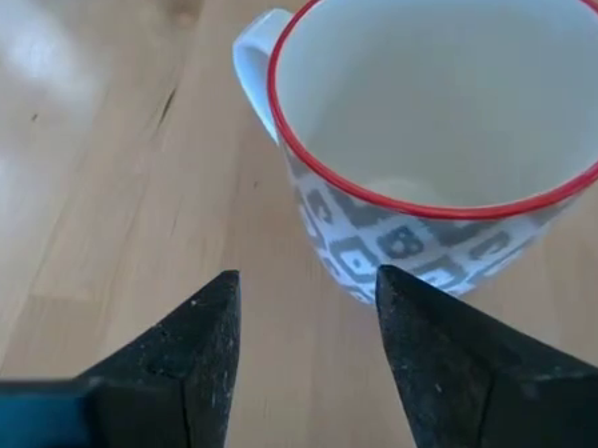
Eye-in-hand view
Which direction, left or right, aligns the end effector with the speckled cream mug? Tell me briefly.
I'm going with right.
how far ahead of the gripper tips is the speckled cream mug along its axis
Tell me briefly.
2.1 inches or so.
To aim at the speckled cream mug, must I shift up or down in what my camera sees? Tell me briefly.
Shift up, then it points at the speckled cream mug.
